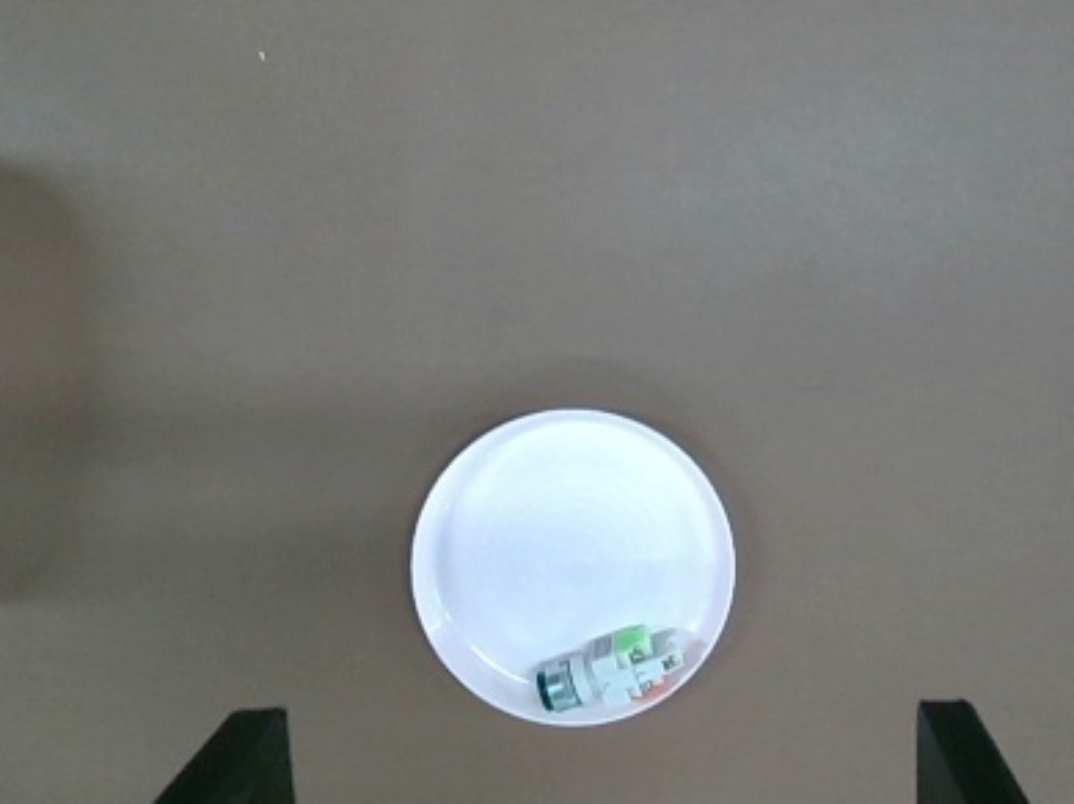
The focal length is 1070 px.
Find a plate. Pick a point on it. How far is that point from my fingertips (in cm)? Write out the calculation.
Where the fingertips would meet: pixel (604, 725), depth: about 16.4 cm
Plate: pixel (574, 527), depth: about 62.2 cm
Forward = object depth - fingertip depth = 62.2 - 16.4 = 45.8 cm
Right of the fingertips: about -4.8 cm
Down from the fingertips: about 5.1 cm
Straight-line distance = sqrt(forward^2 + right^2 + down^2) = sqrt(45.8^2 + (-4.8)^2 + 5.1^2) = 46.3 cm
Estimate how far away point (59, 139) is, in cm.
60.0
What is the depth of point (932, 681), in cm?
64.0
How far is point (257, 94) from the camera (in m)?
0.60
